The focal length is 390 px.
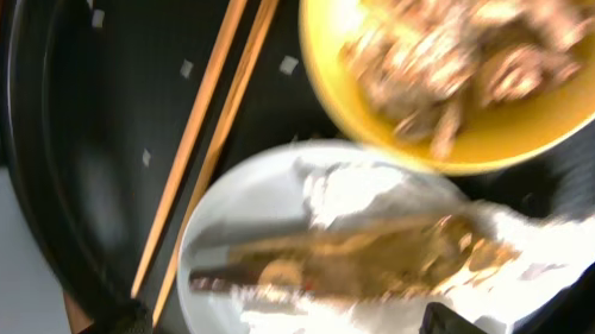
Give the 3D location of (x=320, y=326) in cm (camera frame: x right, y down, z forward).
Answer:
(1.3, 9.3, 22.2)

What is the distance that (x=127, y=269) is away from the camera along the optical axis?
26.5cm

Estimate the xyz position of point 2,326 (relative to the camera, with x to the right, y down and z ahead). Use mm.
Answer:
(-197, 106, 245)

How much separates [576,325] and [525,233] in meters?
0.063

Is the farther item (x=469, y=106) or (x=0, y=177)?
(x=0, y=177)

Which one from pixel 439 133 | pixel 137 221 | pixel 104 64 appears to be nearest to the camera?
pixel 439 133

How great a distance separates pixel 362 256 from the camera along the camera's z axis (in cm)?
19.8

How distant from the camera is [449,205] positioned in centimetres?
18.4

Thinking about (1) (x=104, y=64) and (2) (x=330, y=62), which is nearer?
(2) (x=330, y=62)

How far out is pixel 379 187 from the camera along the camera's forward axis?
202 millimetres

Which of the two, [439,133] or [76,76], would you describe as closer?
[439,133]

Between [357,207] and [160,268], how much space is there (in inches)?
5.64

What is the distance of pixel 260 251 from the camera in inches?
8.61

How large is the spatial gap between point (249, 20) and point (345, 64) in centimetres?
6.0

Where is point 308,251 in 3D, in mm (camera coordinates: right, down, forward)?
(6, 46, 210)

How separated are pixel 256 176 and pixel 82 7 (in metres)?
0.143

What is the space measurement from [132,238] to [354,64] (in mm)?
185

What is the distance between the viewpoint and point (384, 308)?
190 mm

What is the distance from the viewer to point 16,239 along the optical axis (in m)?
0.251

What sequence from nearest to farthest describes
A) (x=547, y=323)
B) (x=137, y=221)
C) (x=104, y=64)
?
(x=547, y=323) < (x=104, y=64) < (x=137, y=221)

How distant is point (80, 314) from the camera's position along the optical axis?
11.36 inches

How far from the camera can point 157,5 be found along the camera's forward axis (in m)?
0.213

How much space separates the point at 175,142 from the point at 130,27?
70 mm
